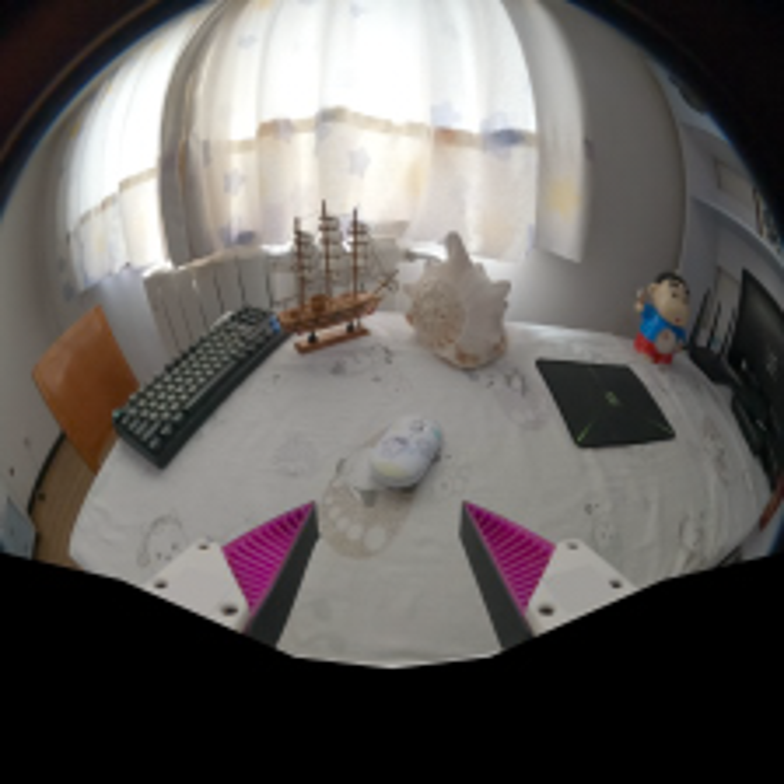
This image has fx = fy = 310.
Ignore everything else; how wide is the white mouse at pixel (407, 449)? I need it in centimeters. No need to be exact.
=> 6
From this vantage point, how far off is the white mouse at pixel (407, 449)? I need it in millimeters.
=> 309
